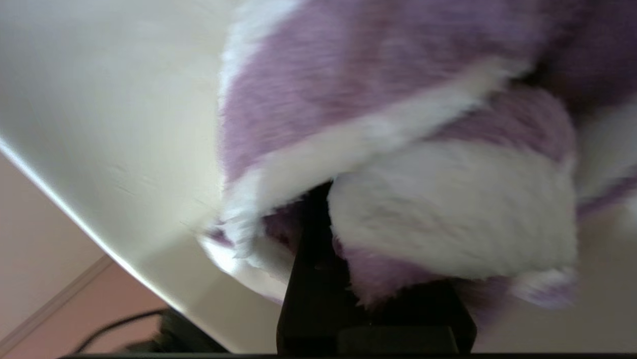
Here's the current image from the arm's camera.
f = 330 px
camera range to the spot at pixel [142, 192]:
17.9 centimeters.
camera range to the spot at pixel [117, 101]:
14.8 centimeters.
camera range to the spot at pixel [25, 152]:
14.2 centimeters.
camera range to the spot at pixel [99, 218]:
17.6 centimeters.
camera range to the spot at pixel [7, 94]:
13.0 centimeters.
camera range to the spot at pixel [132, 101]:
15.0 centimeters.
